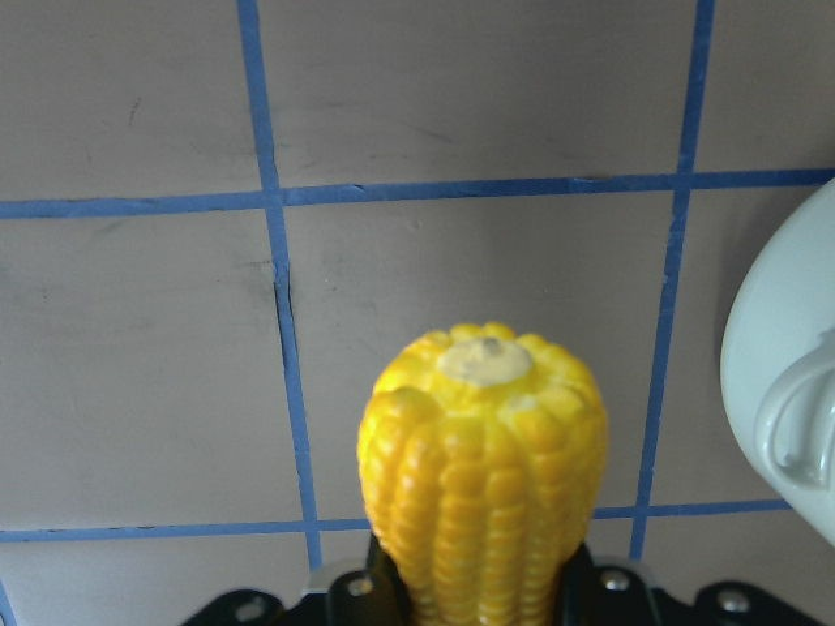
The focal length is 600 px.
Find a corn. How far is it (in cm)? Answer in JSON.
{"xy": [483, 442], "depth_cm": 10.4}
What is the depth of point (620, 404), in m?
0.407
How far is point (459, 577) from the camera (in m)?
0.114
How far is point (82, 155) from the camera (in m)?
0.341
